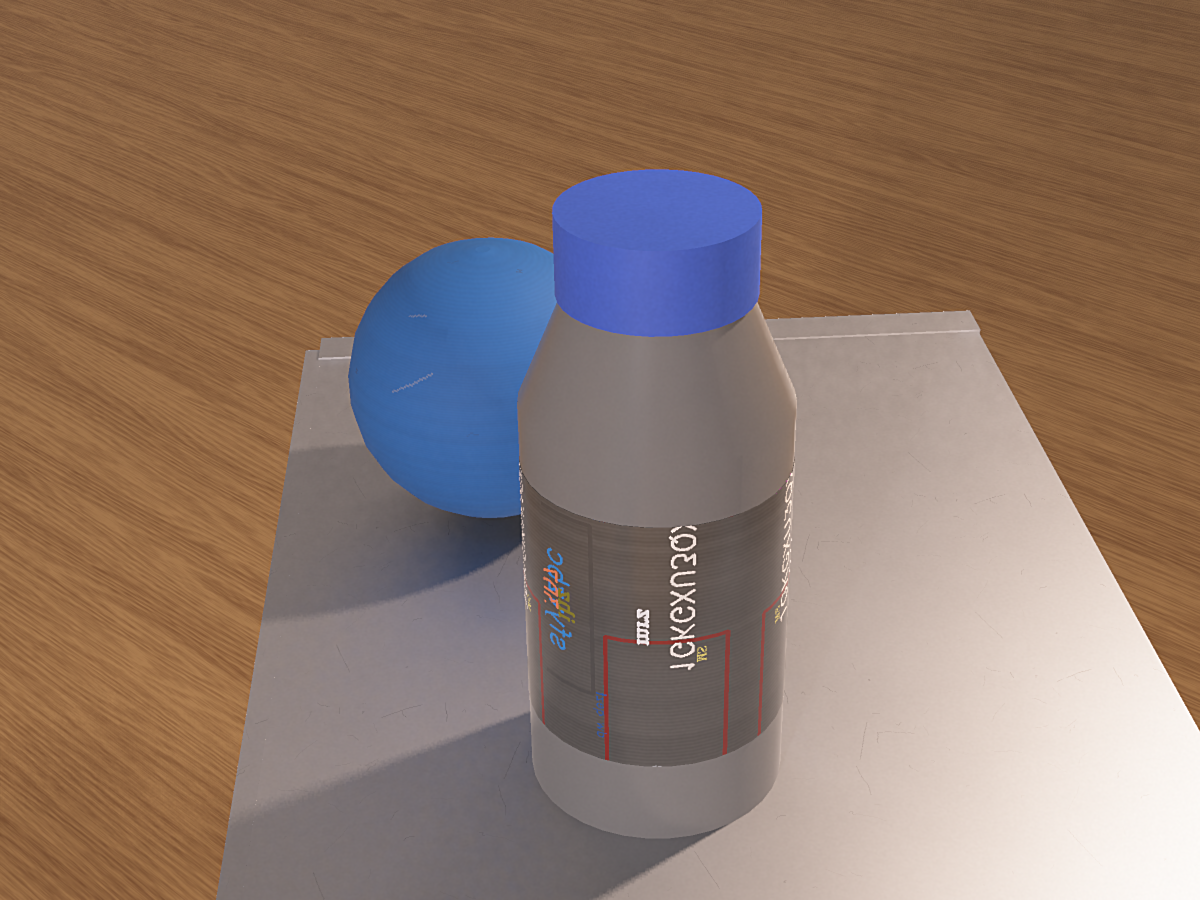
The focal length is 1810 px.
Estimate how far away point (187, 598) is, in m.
1.269
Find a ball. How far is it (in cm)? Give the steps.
Pixel: (452, 371)
Edge pixels: (424, 501), (469, 239)
Size in the image = √((469 − 424)² + (501 − 239)²) = 266 px
True size ≈ 5.2 cm
Distance = focal length × true size / size in the image = 1810 × 5.2 / 266 = 35.4 cm
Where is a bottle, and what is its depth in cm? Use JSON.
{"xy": [656, 509], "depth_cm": 25.9}
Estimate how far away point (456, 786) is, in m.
0.302
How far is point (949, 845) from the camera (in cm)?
28.8
